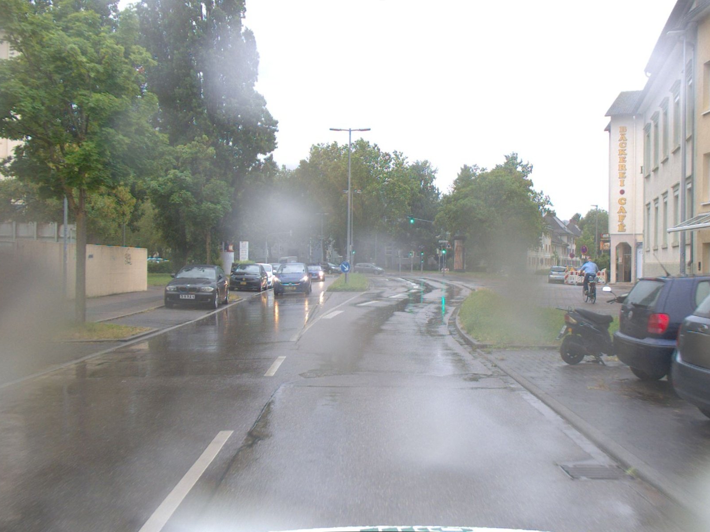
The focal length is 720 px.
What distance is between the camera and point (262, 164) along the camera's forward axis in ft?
195

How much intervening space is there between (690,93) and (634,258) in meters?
30.7

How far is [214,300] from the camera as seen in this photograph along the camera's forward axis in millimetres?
23941

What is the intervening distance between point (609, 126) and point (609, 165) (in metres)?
6.40

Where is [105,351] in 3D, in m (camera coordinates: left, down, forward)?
(4.45, 1.45, 12.94)

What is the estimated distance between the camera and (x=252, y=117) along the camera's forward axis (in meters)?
57.4

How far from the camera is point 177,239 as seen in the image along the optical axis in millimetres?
59481

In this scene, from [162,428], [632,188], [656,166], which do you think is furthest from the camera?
[632,188]

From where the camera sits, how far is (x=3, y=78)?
13096 millimetres

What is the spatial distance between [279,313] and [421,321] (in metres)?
16.1

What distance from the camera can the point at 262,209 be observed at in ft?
200

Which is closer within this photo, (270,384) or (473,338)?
(270,384)

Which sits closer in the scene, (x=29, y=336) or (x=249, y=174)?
(x=29, y=336)

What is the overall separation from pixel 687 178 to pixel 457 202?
51848 millimetres

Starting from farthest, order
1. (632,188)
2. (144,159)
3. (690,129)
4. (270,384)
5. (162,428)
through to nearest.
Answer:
(632,188)
(690,129)
(144,159)
(270,384)
(162,428)

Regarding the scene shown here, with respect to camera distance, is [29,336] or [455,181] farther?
[455,181]

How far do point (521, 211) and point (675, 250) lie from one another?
153ft

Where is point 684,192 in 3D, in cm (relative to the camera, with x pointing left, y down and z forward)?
(-1154, -246, 2474)

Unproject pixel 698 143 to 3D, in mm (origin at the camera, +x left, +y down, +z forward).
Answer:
(-10814, -3679, 22199)

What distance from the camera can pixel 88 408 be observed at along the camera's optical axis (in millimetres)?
15423

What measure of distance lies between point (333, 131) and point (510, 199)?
117 feet

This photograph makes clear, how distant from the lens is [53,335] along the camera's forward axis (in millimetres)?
14338

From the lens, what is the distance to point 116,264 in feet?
96.3
